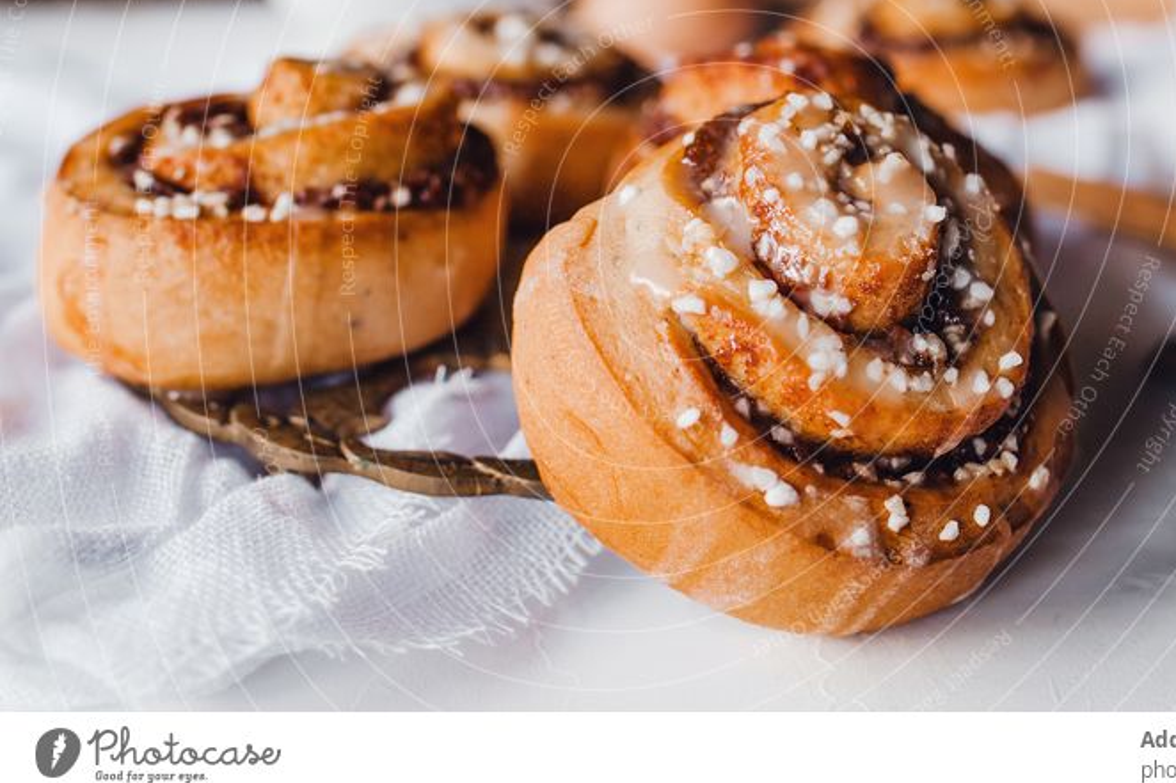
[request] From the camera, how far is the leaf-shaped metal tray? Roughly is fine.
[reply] The range from the camera to the leaf-shaped metal tray is 377 millimetres.
